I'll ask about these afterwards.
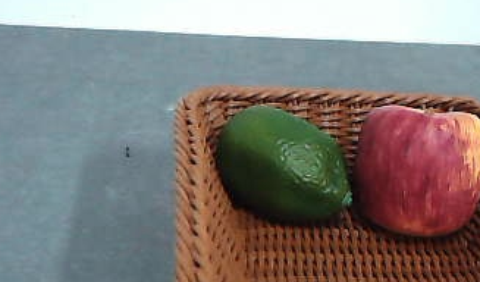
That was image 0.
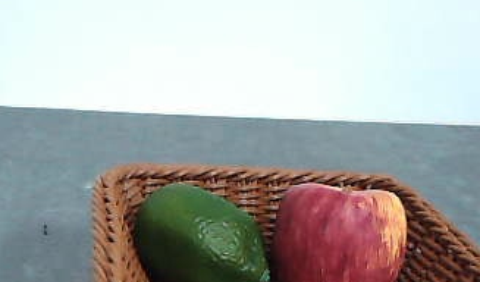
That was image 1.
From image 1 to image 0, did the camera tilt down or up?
down
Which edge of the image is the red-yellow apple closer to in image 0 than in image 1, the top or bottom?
top
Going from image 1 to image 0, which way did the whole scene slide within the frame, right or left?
right
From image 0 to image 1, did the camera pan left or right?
right
